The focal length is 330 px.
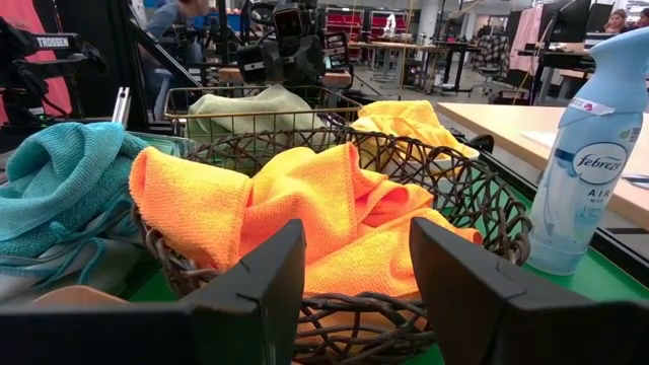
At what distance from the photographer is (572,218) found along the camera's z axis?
330mm

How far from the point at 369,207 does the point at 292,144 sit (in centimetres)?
23.4

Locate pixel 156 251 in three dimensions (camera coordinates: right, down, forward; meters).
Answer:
(-0.097, 0.041, 0.189)

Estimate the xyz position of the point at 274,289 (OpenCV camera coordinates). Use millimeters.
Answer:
(-10, 22, 68)

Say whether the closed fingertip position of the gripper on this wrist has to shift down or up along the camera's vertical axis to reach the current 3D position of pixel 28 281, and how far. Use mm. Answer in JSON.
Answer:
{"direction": "down", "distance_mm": 54}

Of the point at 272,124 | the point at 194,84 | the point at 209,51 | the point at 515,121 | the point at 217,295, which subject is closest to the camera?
the point at 217,295

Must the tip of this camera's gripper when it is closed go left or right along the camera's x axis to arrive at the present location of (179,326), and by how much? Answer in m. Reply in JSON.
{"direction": "left", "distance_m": 0.026}

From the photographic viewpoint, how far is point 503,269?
68 mm

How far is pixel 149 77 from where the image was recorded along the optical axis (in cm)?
72.7

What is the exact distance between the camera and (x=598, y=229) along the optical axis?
0.424m

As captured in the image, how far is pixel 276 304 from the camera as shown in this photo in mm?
69

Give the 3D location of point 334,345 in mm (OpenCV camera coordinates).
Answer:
(5, 81, 163)

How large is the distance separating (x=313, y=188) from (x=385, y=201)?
6.0 cm

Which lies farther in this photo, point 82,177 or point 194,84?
point 194,84

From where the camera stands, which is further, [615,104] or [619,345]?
[615,104]

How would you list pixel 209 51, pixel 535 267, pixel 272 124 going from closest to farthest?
pixel 535 267 → pixel 272 124 → pixel 209 51

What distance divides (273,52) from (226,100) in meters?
0.125

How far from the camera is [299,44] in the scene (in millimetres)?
535

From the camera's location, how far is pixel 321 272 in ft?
0.634

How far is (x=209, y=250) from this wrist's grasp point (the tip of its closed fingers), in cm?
10.2

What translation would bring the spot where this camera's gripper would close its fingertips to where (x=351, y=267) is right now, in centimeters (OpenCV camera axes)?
(0.6, 3.2, 8.5)

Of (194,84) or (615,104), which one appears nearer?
(615,104)

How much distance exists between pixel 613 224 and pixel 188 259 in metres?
0.611

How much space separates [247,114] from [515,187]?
455 millimetres

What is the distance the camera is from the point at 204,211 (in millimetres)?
189

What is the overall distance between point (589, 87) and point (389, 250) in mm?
265

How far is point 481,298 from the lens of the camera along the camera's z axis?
0.064 metres
